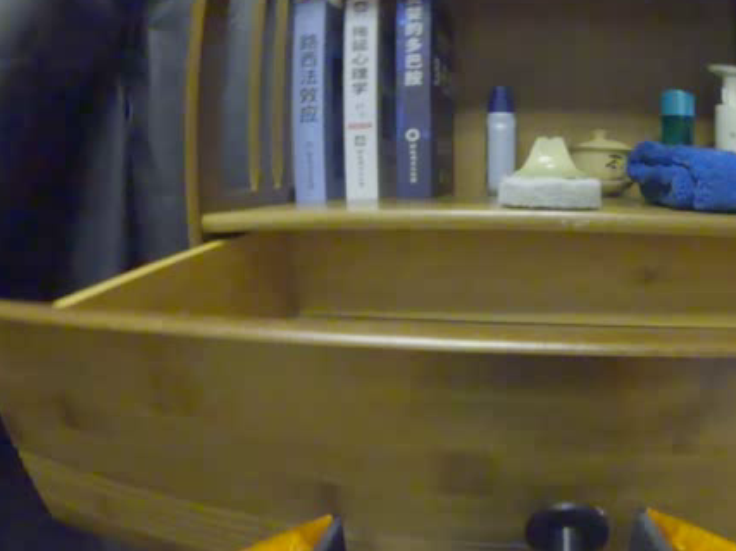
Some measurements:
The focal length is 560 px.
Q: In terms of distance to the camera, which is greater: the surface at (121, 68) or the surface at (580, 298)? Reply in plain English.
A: Looks like the surface at (121, 68).
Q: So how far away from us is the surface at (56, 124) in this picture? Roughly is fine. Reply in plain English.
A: Roughly 65 cm.
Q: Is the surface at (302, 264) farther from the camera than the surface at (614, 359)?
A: yes
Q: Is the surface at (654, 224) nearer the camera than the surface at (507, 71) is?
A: yes
